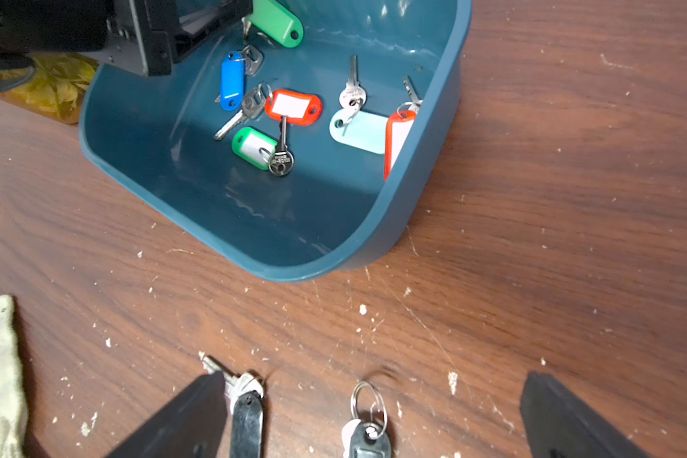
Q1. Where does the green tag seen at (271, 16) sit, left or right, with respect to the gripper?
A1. Confirmed: left.

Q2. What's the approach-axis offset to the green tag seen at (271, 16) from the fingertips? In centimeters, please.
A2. Something like 21.2 cm.

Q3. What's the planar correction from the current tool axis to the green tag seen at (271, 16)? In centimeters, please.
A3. Shift 6.7 cm left and 10.1 cm up.

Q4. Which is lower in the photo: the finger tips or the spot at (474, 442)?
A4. In the photo, the spot at (474, 442) appears lower than the finger tips.

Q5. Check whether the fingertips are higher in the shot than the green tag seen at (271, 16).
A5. No.

